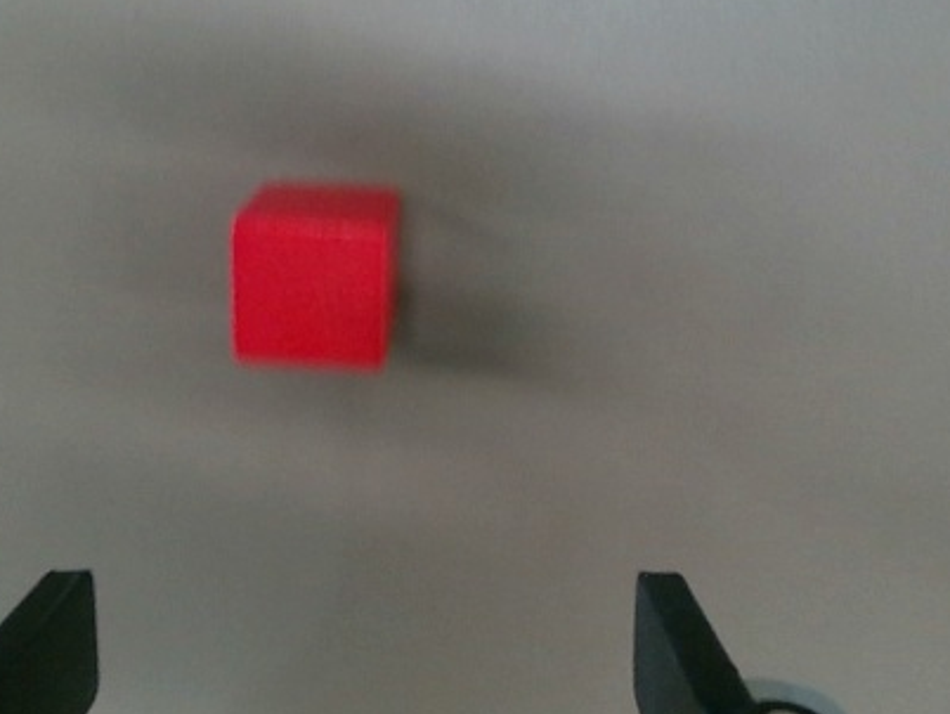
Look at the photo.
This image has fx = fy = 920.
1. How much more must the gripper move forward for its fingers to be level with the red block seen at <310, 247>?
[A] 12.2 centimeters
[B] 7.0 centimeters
[A]
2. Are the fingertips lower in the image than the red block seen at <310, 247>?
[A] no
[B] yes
[B]
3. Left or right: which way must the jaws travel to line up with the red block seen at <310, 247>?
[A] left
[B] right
[A]
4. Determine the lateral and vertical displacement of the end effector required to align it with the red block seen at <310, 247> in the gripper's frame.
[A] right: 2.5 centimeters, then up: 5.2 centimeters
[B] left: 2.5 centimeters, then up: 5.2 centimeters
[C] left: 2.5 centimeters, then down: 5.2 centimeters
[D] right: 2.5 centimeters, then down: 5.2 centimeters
[B]
